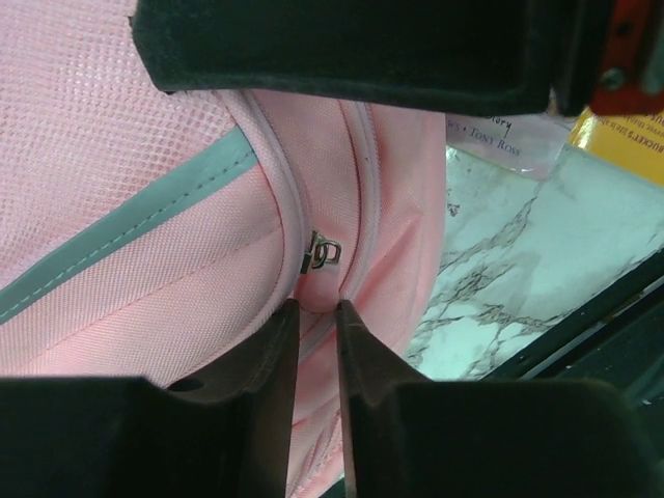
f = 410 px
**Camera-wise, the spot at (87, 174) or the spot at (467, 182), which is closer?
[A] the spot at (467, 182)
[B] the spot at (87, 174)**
[B] the spot at (87, 174)

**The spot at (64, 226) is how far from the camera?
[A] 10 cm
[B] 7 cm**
[A] 10 cm

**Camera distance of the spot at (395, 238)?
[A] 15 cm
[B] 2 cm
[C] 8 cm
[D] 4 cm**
[A] 15 cm

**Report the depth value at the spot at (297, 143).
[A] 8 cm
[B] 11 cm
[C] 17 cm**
[B] 11 cm

